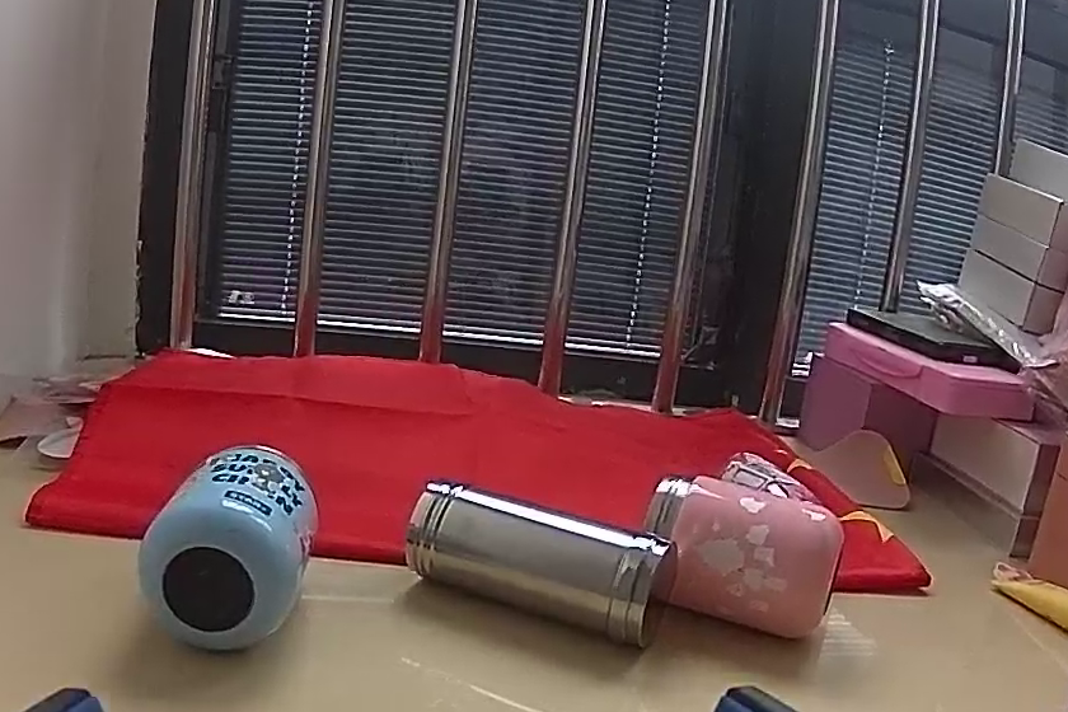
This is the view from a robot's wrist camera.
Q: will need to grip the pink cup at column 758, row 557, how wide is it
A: 0.080 metres
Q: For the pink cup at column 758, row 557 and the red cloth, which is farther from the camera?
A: The red cloth
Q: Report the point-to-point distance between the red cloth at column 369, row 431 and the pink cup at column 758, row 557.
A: 0.337 metres
